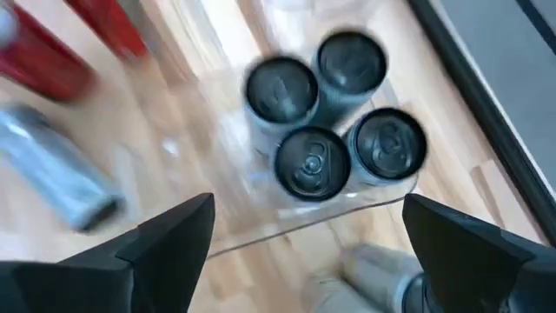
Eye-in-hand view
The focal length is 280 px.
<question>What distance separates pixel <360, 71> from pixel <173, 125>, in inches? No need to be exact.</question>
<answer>roughly 10 inches</answer>
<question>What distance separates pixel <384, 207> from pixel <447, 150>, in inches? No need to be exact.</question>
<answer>roughly 5 inches</answer>
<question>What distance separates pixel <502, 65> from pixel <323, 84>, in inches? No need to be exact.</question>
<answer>roughly 64 inches</answer>
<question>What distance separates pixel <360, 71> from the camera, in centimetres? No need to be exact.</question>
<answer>roughly 21 centimetres</answer>
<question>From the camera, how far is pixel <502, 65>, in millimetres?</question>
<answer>roughly 1377 millimetres</answer>
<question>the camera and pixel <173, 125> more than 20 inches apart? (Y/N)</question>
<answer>N</answer>
